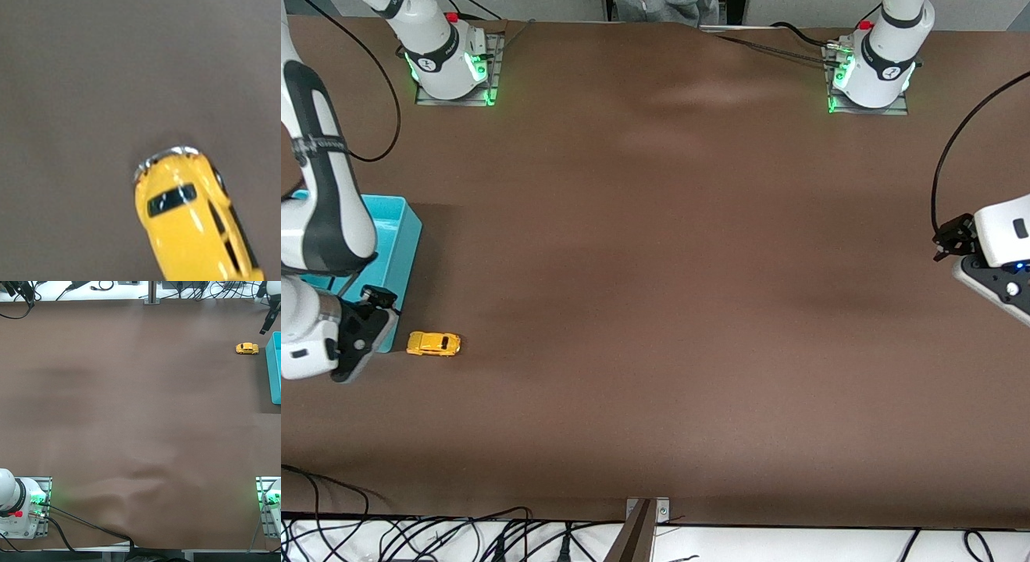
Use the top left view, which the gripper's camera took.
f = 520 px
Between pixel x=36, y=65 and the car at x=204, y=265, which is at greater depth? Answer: Pixel x=36, y=65.
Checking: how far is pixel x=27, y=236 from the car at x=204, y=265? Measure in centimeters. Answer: 10.1 cm.
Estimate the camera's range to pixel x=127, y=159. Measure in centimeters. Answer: 27.7 cm.
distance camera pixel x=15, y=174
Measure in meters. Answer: 0.293 m.
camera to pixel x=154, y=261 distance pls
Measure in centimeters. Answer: 27.4 cm.
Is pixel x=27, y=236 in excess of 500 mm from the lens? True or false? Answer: False.
